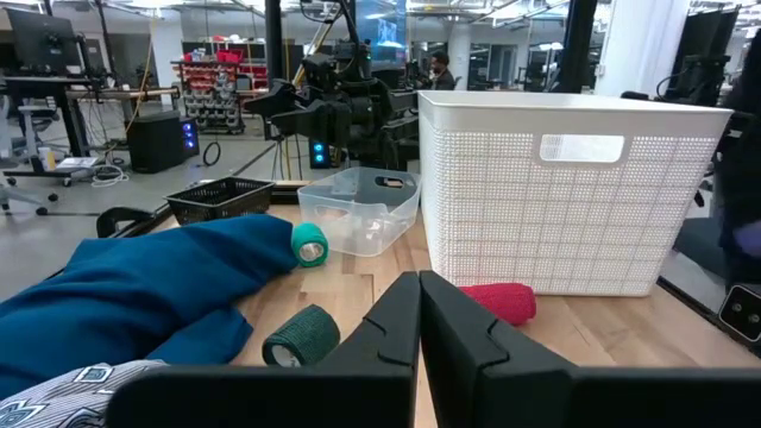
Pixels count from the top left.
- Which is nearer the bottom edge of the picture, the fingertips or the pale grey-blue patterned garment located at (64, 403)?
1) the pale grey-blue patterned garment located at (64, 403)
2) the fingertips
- 1)
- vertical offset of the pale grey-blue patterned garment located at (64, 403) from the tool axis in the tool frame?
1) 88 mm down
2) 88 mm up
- 1)
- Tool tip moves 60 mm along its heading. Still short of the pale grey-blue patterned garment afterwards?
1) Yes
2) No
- 2)
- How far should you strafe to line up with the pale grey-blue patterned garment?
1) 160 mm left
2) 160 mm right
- 1)
